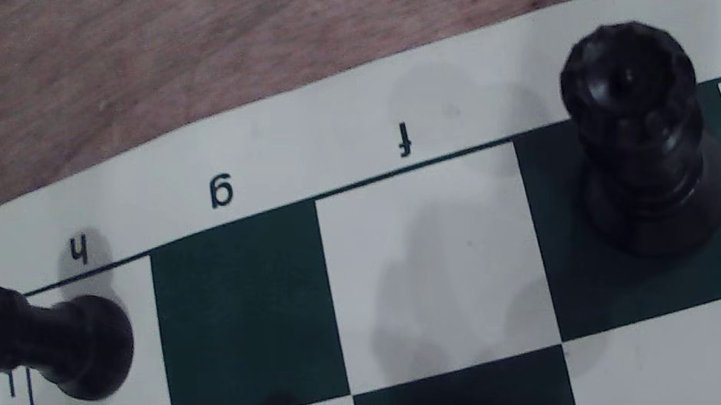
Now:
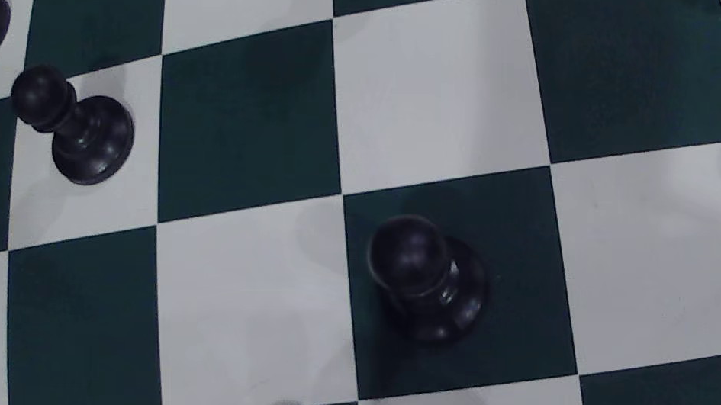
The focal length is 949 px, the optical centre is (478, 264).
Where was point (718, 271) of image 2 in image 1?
out of view
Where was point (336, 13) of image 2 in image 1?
[565, 336]
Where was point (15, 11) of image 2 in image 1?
[136, 321]
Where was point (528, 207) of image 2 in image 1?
out of view
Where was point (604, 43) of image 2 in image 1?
out of view
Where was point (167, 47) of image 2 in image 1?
[357, 385]
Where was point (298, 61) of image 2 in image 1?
[530, 402]
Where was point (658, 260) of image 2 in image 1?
out of view
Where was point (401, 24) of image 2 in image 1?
[647, 346]
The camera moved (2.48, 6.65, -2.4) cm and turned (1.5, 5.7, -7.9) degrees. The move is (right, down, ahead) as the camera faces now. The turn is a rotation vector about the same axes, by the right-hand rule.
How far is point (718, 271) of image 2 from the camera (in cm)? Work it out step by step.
Same point in image 1: out of view, so can't triangulate
Depth ~ 15.8 cm
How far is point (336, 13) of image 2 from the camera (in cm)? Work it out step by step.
Same point in image 1: (565, 336)
Lens distortion: too large to triangulate
Depth ~ 18.0 cm
